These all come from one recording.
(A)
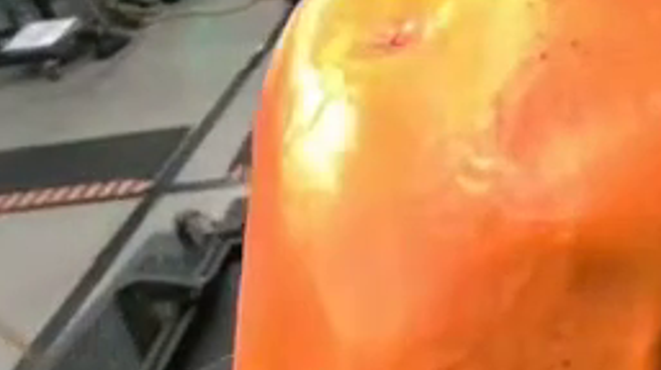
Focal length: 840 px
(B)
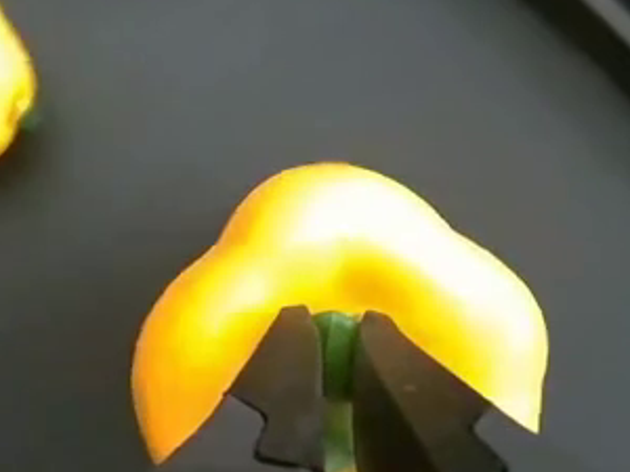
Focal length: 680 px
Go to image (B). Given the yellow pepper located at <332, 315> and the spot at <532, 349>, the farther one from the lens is the spot at <532, 349>.
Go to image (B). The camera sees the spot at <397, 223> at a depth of 13 cm.
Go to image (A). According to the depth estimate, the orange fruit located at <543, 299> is 6 cm from the camera.
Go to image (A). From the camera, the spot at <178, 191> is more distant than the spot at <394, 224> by 314 cm.
